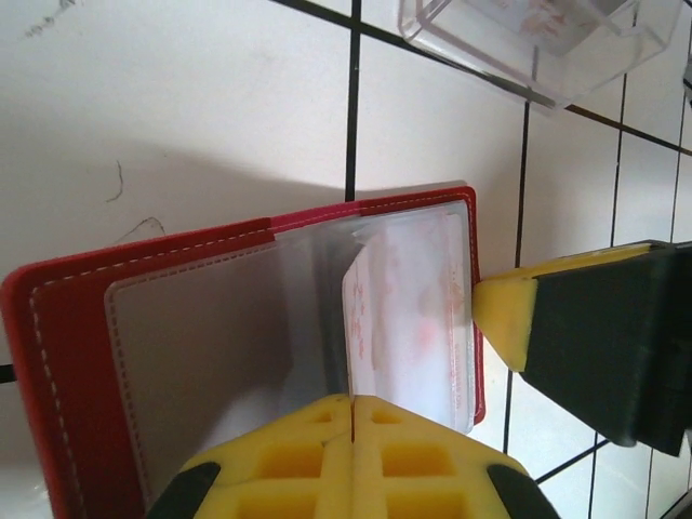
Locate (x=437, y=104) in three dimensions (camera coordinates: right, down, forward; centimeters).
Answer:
(3.6, -6.0, 16.3)

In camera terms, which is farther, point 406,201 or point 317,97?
point 406,201

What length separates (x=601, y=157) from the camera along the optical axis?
0.24 metres

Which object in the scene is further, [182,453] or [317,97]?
[317,97]

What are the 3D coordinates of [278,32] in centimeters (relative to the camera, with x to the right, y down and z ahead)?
(-1.9, -6.6, 12.3)

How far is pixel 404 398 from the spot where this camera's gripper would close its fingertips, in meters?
0.05

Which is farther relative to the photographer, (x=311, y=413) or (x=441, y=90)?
(x=441, y=90)

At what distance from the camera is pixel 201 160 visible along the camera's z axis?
0.373 feet

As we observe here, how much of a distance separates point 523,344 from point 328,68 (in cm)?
11.1

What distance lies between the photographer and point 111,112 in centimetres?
10.1

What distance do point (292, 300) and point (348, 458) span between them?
0.05 meters

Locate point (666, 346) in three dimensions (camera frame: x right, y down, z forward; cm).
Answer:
(9.4, 2.4, 12.3)

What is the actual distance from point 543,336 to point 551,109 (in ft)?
0.42

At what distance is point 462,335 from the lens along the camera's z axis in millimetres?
162

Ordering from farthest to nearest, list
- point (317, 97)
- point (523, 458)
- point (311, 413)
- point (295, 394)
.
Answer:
point (523, 458)
point (317, 97)
point (295, 394)
point (311, 413)

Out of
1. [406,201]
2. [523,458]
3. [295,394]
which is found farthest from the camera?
[523,458]

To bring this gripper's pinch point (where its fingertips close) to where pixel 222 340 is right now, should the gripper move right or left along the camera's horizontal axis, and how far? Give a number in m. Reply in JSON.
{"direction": "left", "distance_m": 0.029}

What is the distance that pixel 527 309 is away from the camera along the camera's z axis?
142mm

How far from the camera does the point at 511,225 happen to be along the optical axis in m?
0.20

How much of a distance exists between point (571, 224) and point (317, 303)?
177mm

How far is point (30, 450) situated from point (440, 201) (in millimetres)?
143

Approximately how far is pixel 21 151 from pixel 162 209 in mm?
31

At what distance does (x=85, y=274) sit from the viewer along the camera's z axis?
0.08 metres

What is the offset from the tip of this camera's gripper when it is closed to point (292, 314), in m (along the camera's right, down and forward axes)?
(-0.014, -0.021, 0.015)

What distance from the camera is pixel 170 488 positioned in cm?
5.8

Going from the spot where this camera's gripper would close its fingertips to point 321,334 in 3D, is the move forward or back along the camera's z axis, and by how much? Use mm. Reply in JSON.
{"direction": "forward", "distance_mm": 19}

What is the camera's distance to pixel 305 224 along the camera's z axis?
0.403 feet
